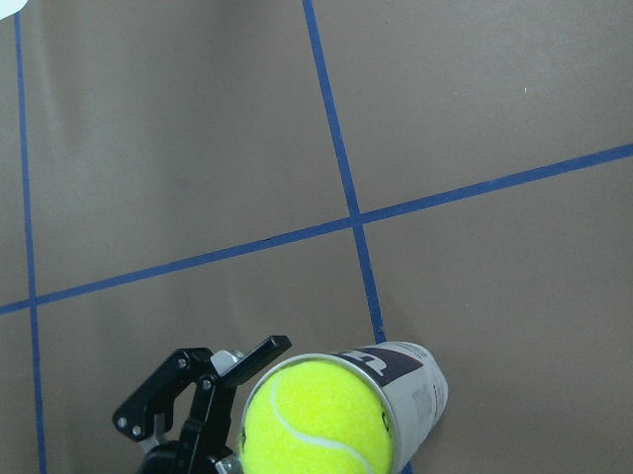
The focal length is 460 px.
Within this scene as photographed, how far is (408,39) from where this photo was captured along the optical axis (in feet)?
1.45

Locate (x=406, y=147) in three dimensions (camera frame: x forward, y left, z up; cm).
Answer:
(42.9, -8.5, 8.3)

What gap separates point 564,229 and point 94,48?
564mm

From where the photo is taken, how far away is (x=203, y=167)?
495mm

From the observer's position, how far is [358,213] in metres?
0.44

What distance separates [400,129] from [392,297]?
0.521ft

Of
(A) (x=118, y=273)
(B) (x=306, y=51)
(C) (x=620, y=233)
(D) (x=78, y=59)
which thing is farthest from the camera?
(D) (x=78, y=59)

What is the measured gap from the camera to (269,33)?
1.611 ft

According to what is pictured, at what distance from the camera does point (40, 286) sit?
21.37 inches

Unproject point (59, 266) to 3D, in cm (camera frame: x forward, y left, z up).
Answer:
(53.7, 30.3, -3.6)

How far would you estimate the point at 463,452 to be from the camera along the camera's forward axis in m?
0.38

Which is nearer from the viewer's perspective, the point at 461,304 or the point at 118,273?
the point at 461,304

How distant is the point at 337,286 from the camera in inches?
17.04

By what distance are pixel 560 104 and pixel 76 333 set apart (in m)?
0.55

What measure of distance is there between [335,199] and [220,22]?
251mm

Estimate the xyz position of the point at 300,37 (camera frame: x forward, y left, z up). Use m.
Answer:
(0.479, 0.017, 0.209)

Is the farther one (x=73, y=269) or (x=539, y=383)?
(x=73, y=269)

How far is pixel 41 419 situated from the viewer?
0.52m

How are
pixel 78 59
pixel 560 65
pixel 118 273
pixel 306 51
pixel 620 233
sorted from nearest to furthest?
pixel 620 233 < pixel 560 65 < pixel 306 51 < pixel 118 273 < pixel 78 59

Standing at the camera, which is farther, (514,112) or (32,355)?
(32,355)

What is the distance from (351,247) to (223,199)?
149 millimetres

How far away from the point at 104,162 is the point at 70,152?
0.06 metres

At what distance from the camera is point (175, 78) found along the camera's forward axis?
1.709 feet
